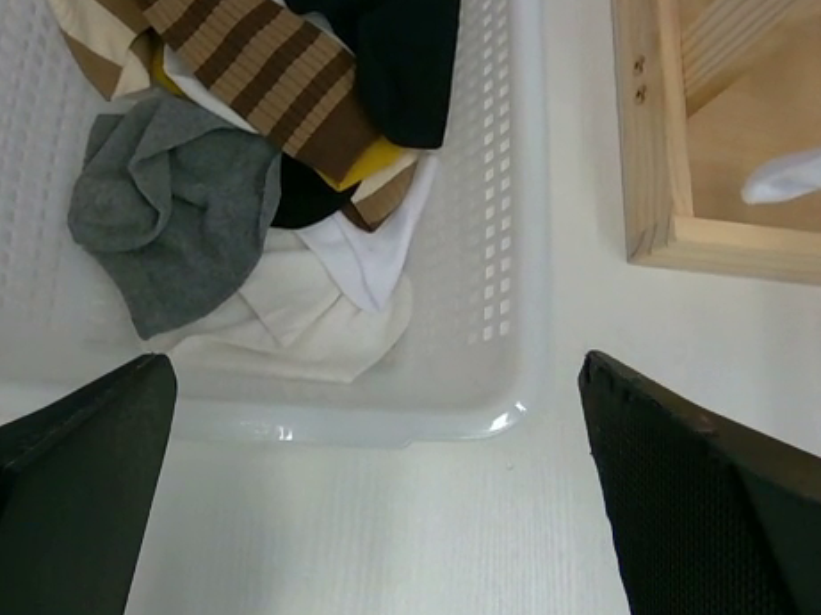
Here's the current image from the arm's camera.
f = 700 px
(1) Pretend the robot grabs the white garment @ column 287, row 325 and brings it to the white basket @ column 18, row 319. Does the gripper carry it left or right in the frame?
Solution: left
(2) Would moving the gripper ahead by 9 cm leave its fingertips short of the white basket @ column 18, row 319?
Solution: yes
